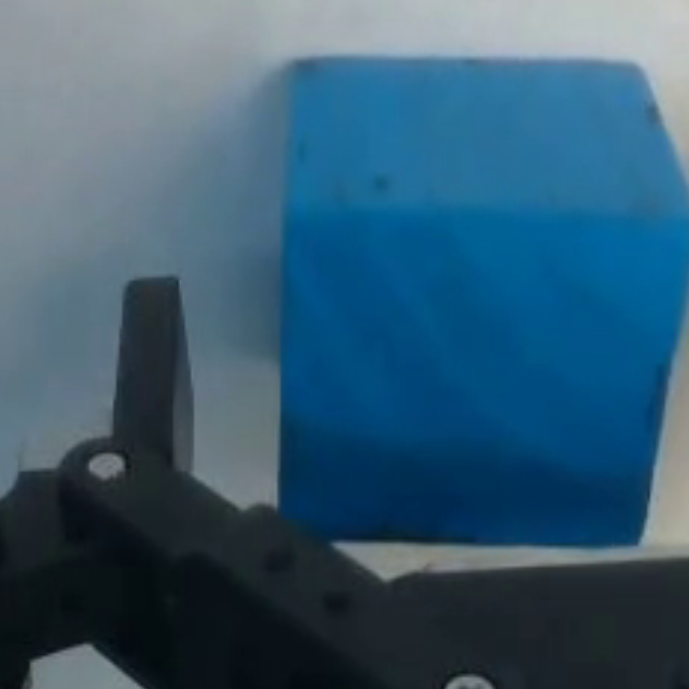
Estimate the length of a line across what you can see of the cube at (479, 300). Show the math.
True span ≈ 4.9 cm
Edges: (280, 296), (686, 305)
Span in the image = √((686 - 280)² + (305 - 296)²) = 406 px
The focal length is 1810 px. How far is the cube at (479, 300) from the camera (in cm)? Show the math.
Distance = focal length · true span / span in the image = 1810 · 4.9 / 406 = 21.8 cm
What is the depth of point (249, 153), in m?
0.262
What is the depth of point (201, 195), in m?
0.267
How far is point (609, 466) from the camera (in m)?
0.231
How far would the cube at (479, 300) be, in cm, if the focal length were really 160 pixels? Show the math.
Distance = focal length · true span / span in the image = 160 · 4.9 / 406 = 1.9 cm
